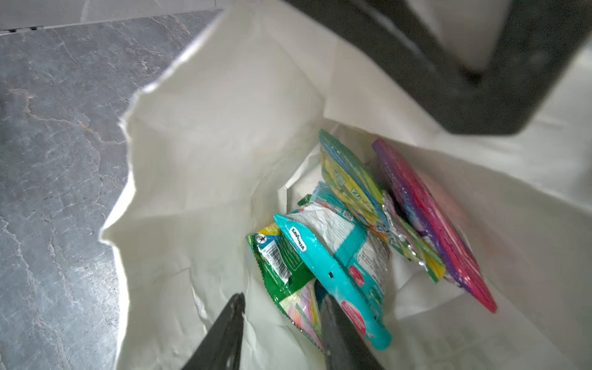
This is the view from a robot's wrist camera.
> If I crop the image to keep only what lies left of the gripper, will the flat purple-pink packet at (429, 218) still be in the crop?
no
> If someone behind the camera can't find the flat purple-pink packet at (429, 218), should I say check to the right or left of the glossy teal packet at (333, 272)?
right
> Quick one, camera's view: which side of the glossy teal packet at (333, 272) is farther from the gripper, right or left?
right
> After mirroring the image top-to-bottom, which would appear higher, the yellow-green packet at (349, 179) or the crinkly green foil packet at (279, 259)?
the crinkly green foil packet
